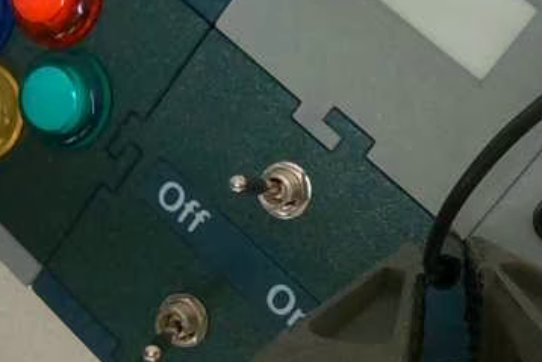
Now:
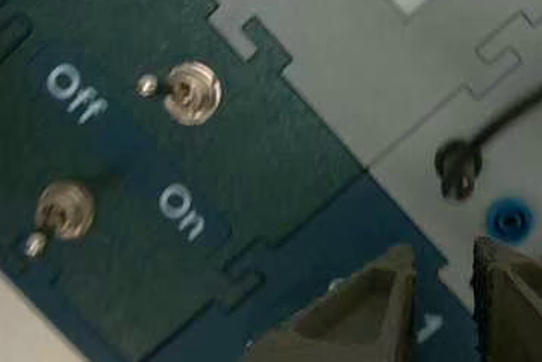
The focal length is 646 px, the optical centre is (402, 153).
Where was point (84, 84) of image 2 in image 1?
[188, 195]
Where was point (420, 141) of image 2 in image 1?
[514, 203]
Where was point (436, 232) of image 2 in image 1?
out of view
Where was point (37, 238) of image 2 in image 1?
[153, 346]
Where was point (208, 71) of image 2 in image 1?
[297, 167]
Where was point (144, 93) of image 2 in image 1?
[237, 189]
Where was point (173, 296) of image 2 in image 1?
out of view
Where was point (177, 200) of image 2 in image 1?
[283, 298]
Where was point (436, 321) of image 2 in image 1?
out of view
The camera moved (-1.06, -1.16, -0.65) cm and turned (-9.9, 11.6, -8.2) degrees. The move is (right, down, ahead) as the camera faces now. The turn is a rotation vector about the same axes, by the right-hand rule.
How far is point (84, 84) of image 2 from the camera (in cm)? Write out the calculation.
In image 1: (188, 195)
Lens distortion: small
Without the rotation = (188, 195) rotated by (9.9, -11.6, 8.2) degrees = (32, 37)
Disparity in x = 32 − 84 = -52 px
Pixels from centre = 32 − 402 = -370 px
Depth = (focal length × move right − pixels from centre × move ahead) ÷ disparity = (646 × (-1.06) − (-370) × (-0.65)) ÷ (-52) = (-684.76 − 240.5) ÷ (-52) = -925.26 ÷ (-52) = 17.8 cm
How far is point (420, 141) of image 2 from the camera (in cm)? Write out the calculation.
In image 1: (514, 203)
Lens distortion: small
Without the rotation = (514, 203) rotated by (9.9, -11.6, 8.2) degrees = (382, 97)
Disparity in y = 97 − 141 = -44 px
Pixels from centre = 97 − 153 = -56 px
Depth = (focal length × move down − pixels from centre × move ahead) ÷ disparity = (646 × (-1.16) − (-56) × (-0.65)) ÷ (-44) = (-749.36 − 36.4) ÷ (-44) = -785.76 ÷ (-44) = 17.9 cm
